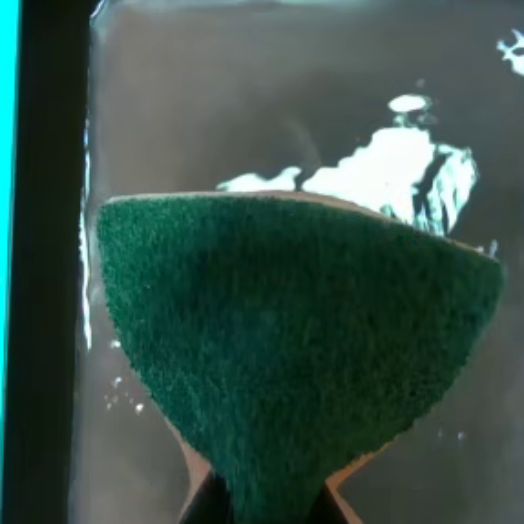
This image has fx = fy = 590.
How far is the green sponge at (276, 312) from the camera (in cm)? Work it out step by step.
Actual size ≈ 4.6 cm
Edges: (162, 197), (395, 434)
Size in the image = sqrt((395 - 162)^2 + (434 - 197)^2) = 332 px
Distance from the camera = focal length * actual size / size in the image = 590 * 4.6 / 332 = 8.2 cm
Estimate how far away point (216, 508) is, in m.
0.077
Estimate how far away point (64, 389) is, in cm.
20.7
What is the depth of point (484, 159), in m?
0.202
